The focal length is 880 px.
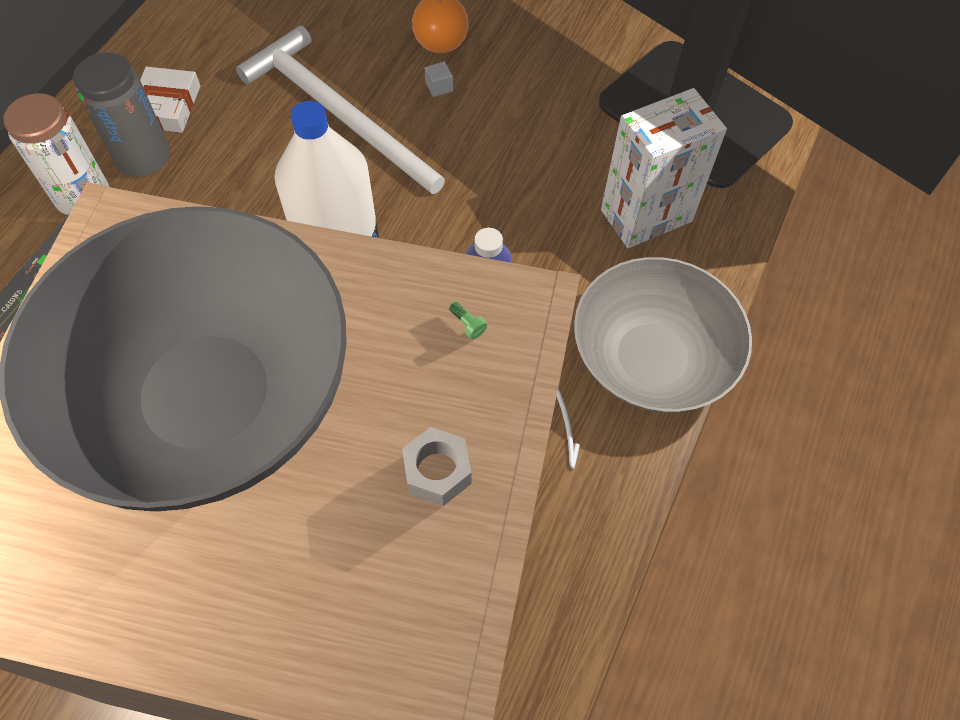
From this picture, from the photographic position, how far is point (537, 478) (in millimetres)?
544

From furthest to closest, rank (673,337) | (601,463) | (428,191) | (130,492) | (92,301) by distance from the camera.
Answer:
(428,191) > (673,337) > (601,463) > (92,301) > (130,492)

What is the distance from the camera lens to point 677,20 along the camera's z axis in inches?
42.95

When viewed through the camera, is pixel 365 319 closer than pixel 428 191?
Yes

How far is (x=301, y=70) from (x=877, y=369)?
1268 mm

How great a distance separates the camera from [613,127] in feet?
3.84

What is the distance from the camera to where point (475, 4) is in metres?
1.27

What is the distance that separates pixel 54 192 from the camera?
1.05m

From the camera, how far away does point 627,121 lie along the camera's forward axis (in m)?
0.95

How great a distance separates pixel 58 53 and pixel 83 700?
87.9 centimetres

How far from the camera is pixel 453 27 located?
1.18 meters

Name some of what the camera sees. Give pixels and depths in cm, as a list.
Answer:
- bowl (173, 359): 57.5 cm
- box (661, 166): 95.4 cm

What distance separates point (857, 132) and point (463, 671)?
2.643ft

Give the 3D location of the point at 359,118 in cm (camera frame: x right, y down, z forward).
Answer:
(-15.5, -31.2, 113.8)

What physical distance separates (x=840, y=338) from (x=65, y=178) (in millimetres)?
1463

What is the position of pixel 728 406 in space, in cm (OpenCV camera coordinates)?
(48.9, 9.2, 173.7)

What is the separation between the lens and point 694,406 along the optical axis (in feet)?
3.00

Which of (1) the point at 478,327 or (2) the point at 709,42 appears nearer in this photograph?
(1) the point at 478,327
